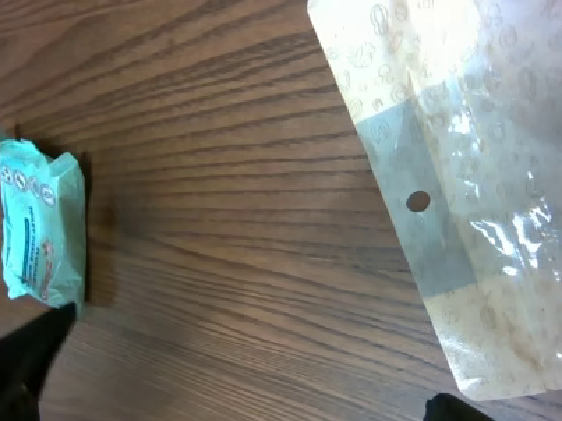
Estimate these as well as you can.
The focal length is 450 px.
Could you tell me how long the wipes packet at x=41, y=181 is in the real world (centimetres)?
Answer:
10.0 cm
